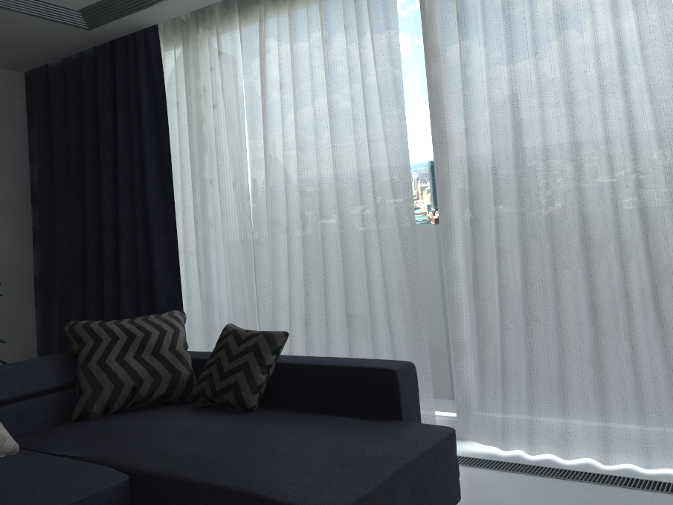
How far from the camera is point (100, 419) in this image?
303 centimetres

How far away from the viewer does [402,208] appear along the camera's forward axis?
3.41 metres

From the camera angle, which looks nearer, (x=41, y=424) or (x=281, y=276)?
(x=41, y=424)

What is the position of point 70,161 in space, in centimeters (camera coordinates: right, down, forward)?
(-200, -69, 490)

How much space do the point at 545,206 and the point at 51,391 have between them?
2.41m

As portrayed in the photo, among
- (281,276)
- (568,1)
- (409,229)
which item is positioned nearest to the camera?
(568,1)

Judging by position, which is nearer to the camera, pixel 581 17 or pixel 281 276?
pixel 581 17

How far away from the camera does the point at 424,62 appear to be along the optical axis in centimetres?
340

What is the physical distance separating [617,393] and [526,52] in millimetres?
1553

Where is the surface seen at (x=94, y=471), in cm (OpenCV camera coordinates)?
(-85, 76, 240)

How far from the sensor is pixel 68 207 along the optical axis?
492 centimetres

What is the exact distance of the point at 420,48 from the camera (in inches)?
134

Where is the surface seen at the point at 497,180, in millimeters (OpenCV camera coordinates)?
(757, -338, 3056)

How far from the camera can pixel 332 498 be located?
79.0 inches

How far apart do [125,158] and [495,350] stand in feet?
9.22

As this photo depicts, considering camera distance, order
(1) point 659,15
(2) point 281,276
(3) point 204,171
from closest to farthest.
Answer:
(1) point 659,15 → (2) point 281,276 → (3) point 204,171

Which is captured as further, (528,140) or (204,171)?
(204,171)

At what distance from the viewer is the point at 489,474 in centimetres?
290

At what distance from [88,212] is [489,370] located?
120 inches

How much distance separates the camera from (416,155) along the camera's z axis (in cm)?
347

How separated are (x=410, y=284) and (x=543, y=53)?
130 centimetres

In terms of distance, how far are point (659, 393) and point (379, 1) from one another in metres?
2.31

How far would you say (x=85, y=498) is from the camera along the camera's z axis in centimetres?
220
